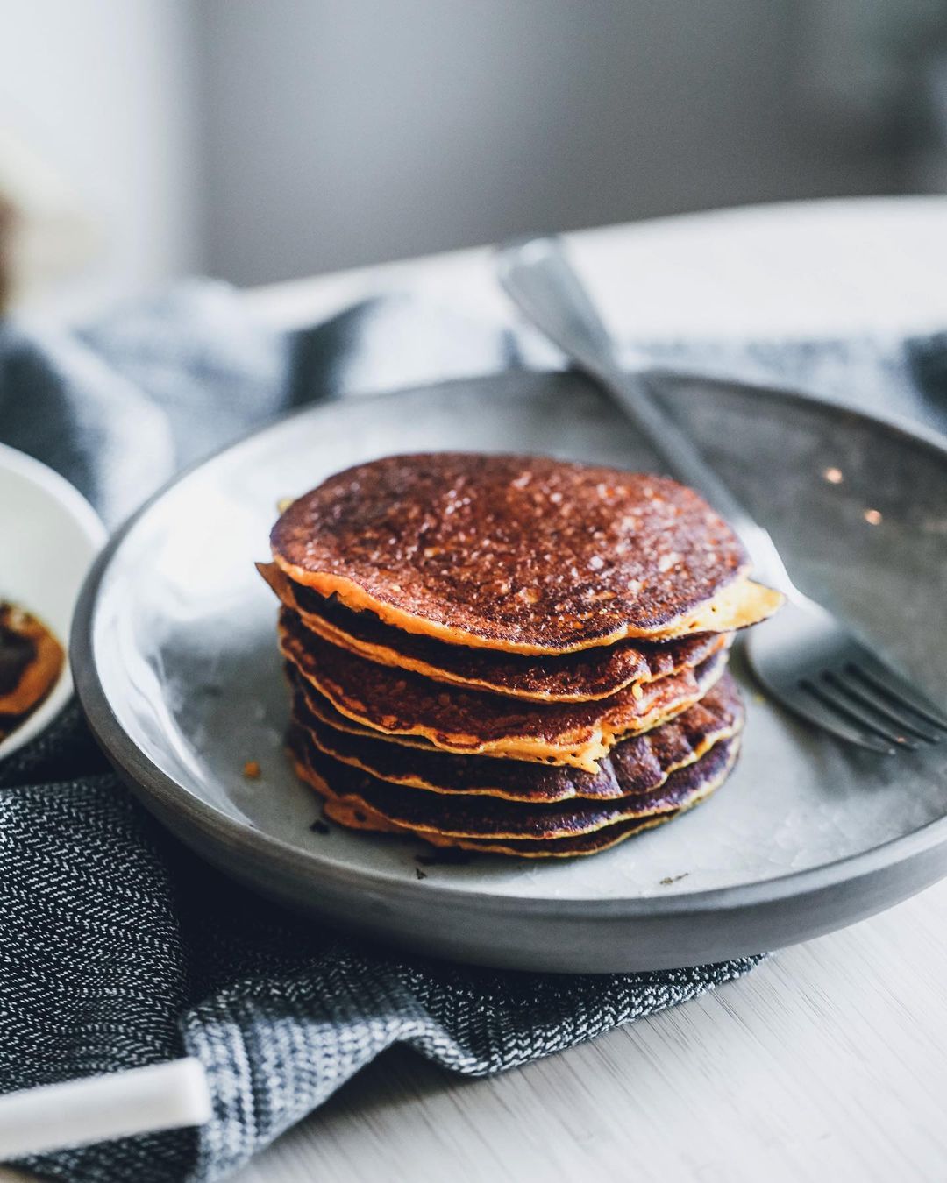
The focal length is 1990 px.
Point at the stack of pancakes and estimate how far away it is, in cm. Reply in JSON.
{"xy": [511, 648], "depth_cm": 37.1}
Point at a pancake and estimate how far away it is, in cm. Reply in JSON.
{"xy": [518, 551], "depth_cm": 40.2}
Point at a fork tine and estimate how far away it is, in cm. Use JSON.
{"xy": [879, 706], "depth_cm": 42.7}
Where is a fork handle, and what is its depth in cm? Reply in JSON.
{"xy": [622, 386], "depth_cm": 50.4}
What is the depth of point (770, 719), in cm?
43.0
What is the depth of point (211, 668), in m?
0.44
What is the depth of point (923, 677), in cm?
44.4
